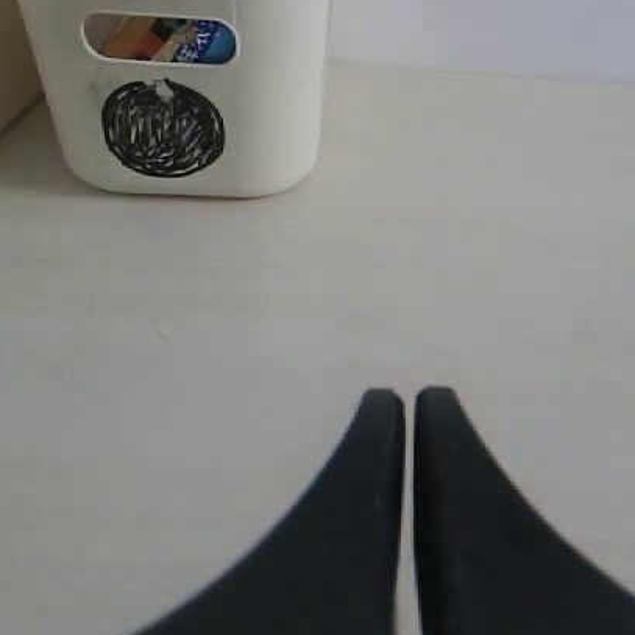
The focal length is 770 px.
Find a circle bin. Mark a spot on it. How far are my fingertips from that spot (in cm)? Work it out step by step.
Where the fingertips would meet: at (417, 440), depth ≈ 12.0 cm
Circle bin: at (164, 130), depth ≈ 43.8 cm
Forward = object depth - fingertip depth = 43.8 - 12.0 = 31.8 cm
Right of the fingertips ≈ -14.5 cm
Down from the fingertips ≈ -9.2 cm
Total distance = sqrt(forward^2 + right^2 + down^2) = sqrt(31.8^2 + (-14.5)^2 + (-9.2)^2) = 36.1 cm
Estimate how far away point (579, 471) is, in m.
0.331
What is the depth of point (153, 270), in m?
0.417
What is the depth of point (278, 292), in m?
0.411
